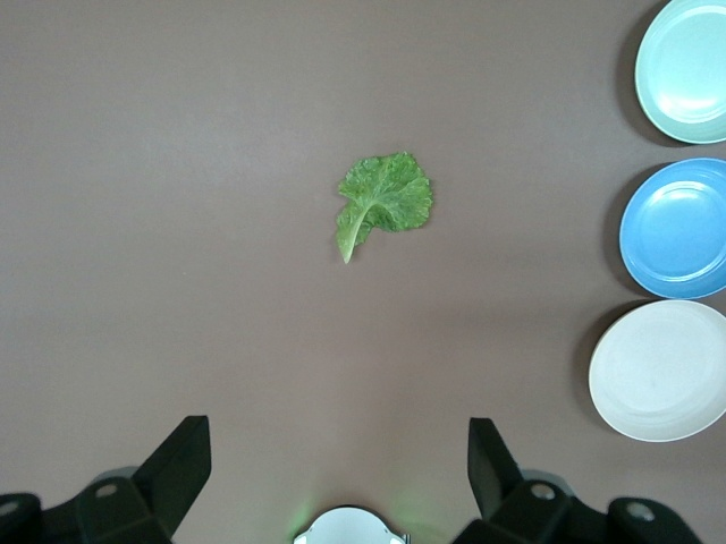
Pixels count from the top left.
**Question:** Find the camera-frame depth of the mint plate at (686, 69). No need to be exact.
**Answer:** 58 centimeters.

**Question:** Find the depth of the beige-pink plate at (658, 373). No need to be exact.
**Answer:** 67 centimeters.

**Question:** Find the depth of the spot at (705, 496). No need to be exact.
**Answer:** 71 centimeters.

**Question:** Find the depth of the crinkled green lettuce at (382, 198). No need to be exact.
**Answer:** 62 centimeters.

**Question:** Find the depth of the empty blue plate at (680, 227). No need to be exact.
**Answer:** 62 centimeters.

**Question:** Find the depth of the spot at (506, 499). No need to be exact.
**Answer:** 11 centimeters.

